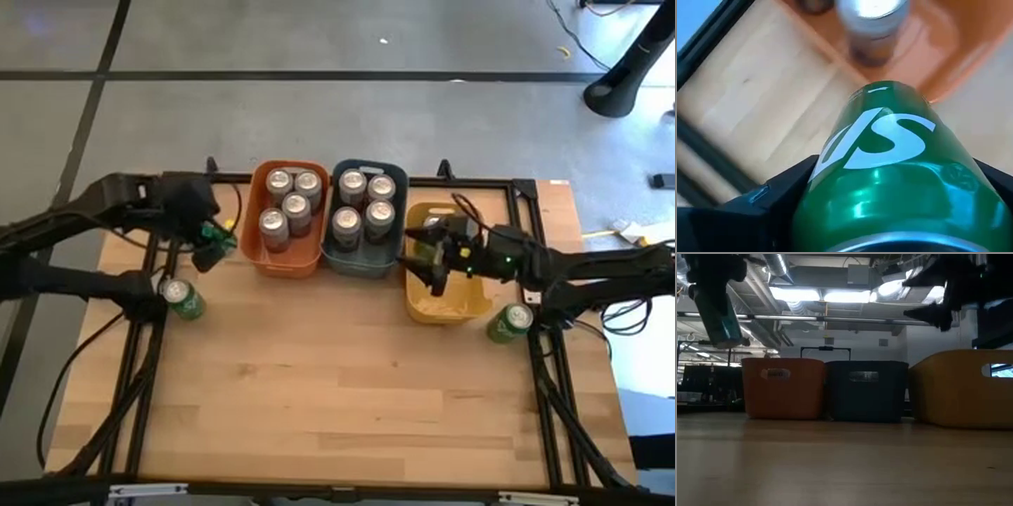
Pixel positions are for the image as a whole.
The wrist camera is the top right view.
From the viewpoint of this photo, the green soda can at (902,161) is 6.1 centimeters away.
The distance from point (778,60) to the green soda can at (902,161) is 30.7 centimeters.
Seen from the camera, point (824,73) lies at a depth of 32.1 centimeters.
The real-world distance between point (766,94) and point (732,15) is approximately 12.1 centimeters.
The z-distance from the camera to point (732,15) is 33.0 centimeters.
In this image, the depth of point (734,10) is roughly 32.9 centimeters.
